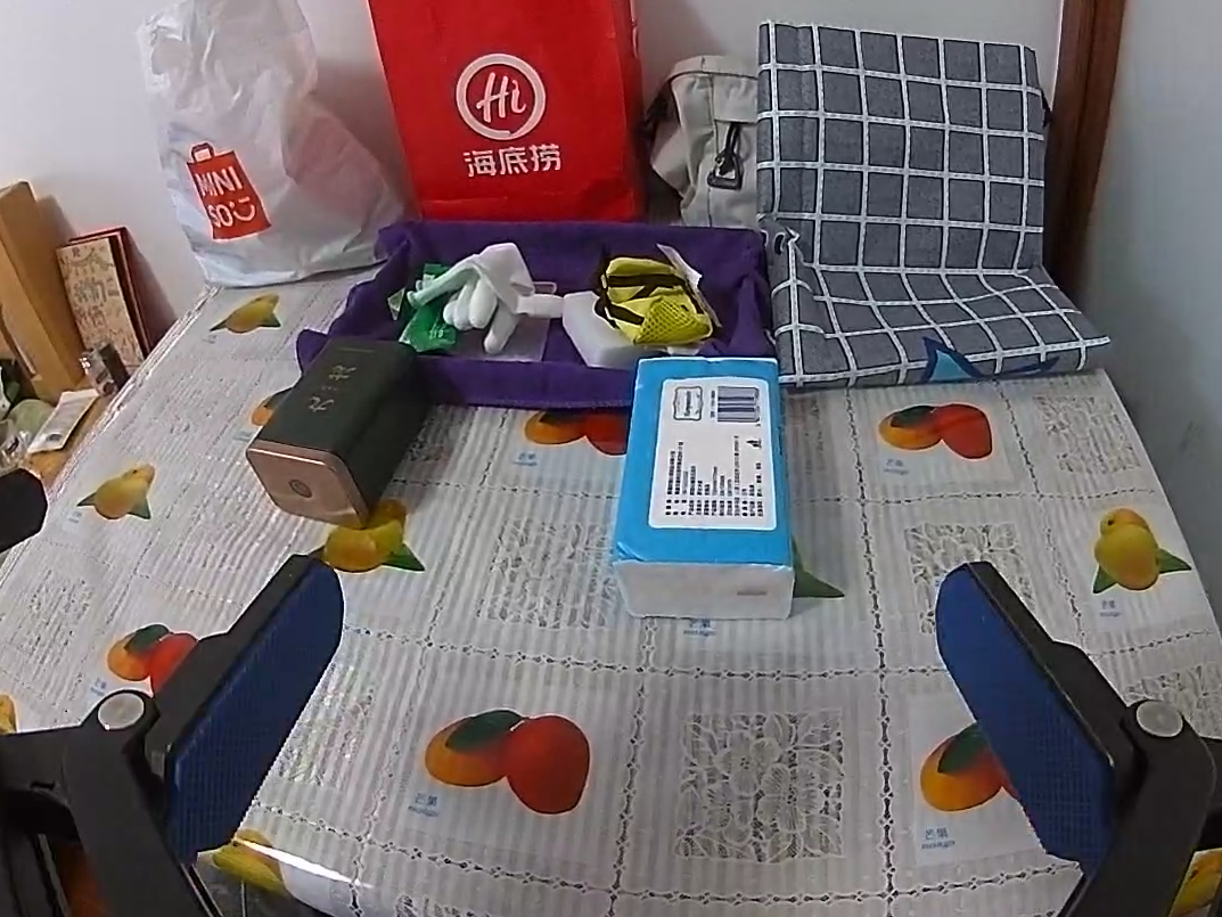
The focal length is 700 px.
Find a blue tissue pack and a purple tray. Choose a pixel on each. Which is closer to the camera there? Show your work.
Blue tissue pack: at (704, 500), depth ≈ 35.6 cm
Purple tray: at (565, 253), depth ≈ 65.0 cm
Comparison: 35.6 < 65.0
Closer to the camera: blue tissue pack
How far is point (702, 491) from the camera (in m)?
0.360
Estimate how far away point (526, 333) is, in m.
0.566
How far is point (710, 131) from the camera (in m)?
0.629
